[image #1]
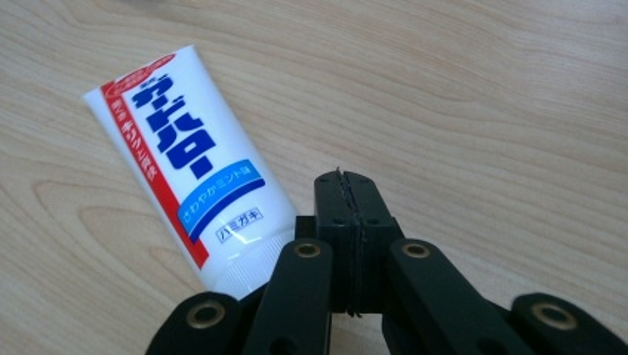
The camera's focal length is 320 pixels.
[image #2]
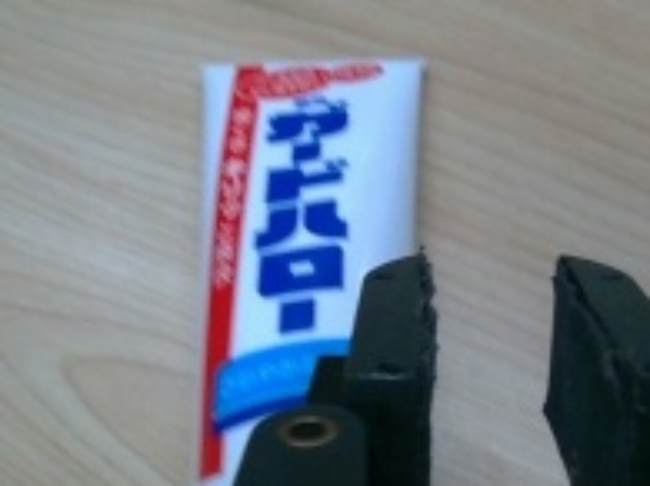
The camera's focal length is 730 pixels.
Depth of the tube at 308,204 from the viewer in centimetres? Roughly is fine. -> 17 centimeters.
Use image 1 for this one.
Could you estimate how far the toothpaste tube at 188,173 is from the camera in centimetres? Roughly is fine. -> 13 centimeters.
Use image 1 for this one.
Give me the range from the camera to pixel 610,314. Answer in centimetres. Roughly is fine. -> 12 centimeters.
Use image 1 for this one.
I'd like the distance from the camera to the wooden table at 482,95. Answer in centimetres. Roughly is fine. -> 16 centimeters.
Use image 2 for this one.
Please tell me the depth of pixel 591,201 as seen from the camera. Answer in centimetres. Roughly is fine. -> 18 centimeters.
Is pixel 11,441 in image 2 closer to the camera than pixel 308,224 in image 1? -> No.
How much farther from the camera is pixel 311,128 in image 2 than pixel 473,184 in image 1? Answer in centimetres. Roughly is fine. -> 4 centimeters.
